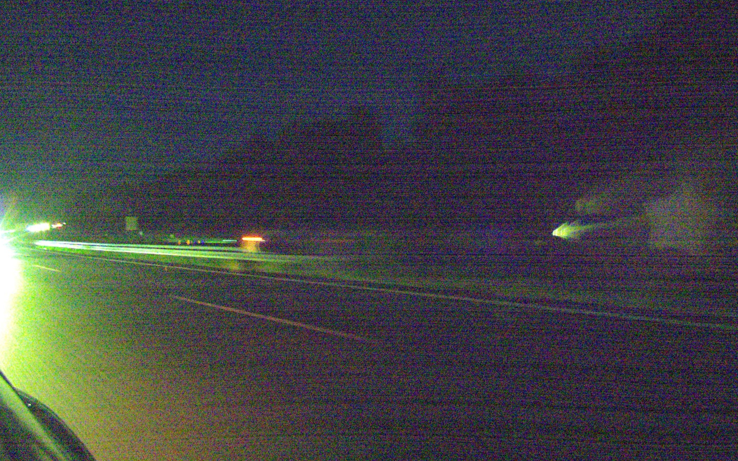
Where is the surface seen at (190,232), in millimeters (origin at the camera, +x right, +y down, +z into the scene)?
(-34178, 347, 74677)

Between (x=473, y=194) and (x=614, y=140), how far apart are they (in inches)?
452

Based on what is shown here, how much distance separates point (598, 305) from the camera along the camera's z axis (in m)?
7.88

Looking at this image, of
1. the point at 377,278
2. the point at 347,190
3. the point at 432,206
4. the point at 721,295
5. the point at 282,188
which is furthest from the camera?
the point at 282,188

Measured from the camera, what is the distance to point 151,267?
19969mm

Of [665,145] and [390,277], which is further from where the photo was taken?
[665,145]

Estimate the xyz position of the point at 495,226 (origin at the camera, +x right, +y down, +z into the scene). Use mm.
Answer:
(10823, -309, 33857)

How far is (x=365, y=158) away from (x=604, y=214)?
26.9m

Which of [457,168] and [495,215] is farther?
[457,168]

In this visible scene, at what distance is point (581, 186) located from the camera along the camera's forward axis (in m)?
29.5

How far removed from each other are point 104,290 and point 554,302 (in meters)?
11.8

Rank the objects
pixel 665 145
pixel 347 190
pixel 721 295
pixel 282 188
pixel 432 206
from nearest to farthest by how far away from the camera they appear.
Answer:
pixel 721 295
pixel 665 145
pixel 432 206
pixel 347 190
pixel 282 188

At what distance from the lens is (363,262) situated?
42.6 feet

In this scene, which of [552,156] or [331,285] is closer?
[331,285]

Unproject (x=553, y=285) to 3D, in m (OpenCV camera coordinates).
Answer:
(4.19, 1.22, 8.94)

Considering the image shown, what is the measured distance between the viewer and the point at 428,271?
11169 millimetres

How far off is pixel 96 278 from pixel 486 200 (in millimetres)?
28614

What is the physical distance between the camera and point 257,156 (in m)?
61.6

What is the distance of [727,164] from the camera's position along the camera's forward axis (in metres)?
24.4

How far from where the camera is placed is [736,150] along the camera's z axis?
25.5 meters

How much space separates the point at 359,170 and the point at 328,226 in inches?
331

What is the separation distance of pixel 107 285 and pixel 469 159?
105ft

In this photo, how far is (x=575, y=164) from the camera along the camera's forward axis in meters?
30.2
